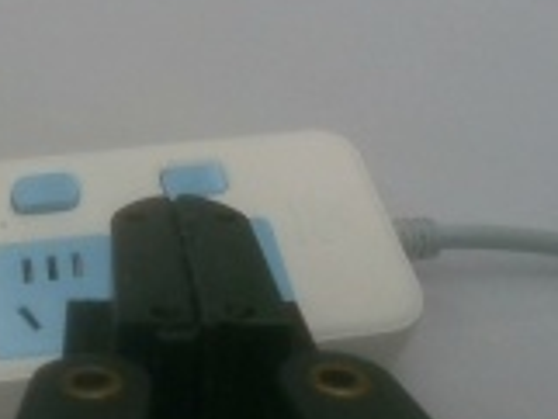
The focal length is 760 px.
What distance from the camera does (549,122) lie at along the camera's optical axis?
0.985 ft

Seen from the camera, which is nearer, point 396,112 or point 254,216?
point 254,216

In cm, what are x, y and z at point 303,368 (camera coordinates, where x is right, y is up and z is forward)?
(0.2, -1.6, 7.7)

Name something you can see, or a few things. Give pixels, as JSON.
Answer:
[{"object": "power strip", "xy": [67, 289]}]

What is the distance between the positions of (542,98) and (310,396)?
0.850ft

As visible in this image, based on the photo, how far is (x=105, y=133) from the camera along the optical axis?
0.262m

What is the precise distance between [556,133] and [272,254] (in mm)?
142

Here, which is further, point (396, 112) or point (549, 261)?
point (396, 112)

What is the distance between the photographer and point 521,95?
1.008 ft

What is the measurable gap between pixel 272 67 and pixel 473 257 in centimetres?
10.4

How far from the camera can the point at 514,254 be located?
25.5 cm

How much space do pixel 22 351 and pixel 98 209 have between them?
47mm

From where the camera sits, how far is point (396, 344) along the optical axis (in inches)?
7.98

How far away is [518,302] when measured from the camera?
24.4 centimetres

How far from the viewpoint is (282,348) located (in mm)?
84

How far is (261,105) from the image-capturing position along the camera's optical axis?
0.283 metres

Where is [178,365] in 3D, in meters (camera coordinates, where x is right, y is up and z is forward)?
(-0.011, -0.017, 0.081)
